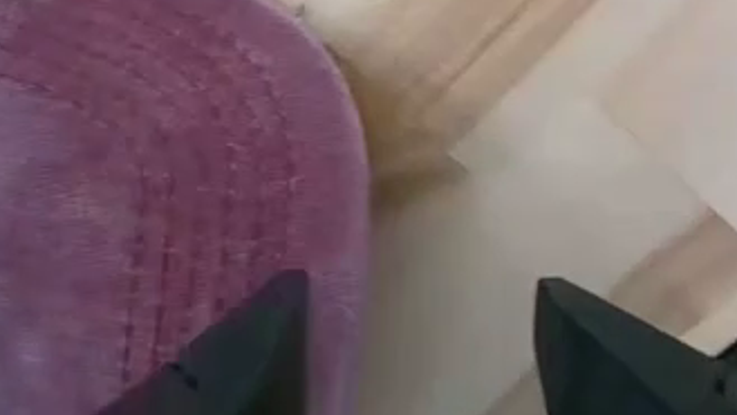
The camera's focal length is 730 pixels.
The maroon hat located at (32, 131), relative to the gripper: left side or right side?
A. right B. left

B

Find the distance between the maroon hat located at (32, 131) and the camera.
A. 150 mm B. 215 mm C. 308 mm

A

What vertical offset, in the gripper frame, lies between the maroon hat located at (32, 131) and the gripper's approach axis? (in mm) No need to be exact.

14 mm up.

